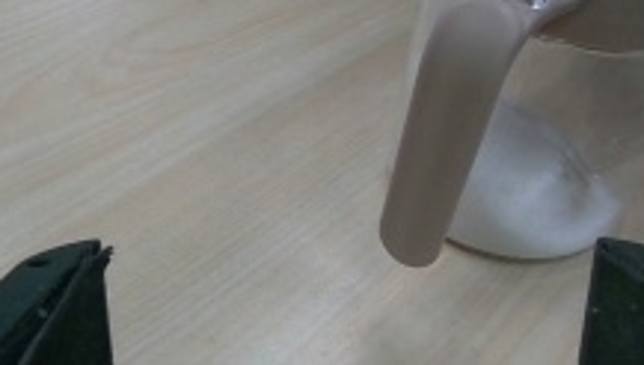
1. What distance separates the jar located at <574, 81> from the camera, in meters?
The depth is 0.16 meters.
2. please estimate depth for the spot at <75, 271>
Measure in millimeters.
The spot at <75, 271> sits about 84 millimeters away.
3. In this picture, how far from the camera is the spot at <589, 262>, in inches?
Roughly 8 inches from the viewpoint.
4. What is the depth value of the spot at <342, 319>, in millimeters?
Roughly 181 millimeters.
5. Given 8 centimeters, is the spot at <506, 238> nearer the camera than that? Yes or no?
no
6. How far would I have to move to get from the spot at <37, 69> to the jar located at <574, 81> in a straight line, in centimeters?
Roughly 20 centimeters.
